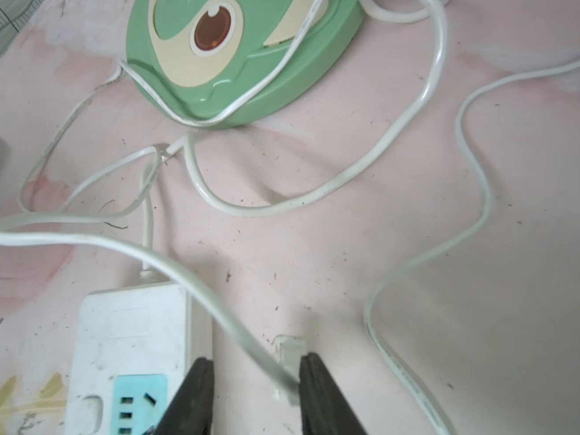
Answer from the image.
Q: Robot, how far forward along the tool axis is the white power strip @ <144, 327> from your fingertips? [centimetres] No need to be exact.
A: 5 centimetres
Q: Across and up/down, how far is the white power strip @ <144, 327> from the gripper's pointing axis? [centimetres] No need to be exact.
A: 6 centimetres to the left / 4 centimetres down
